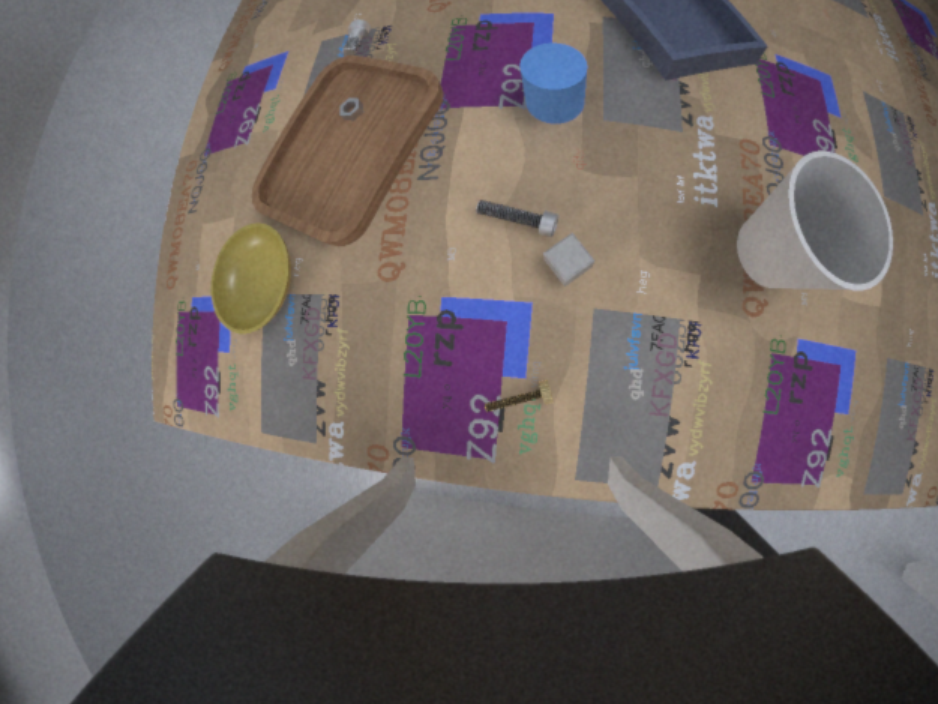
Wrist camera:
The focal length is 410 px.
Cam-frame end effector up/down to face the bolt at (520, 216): up
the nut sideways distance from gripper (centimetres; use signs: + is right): -12.2
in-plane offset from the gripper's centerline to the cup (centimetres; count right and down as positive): (19.4, -12.4)
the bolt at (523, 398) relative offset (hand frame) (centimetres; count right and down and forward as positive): (0.8, -0.6, 9.7)
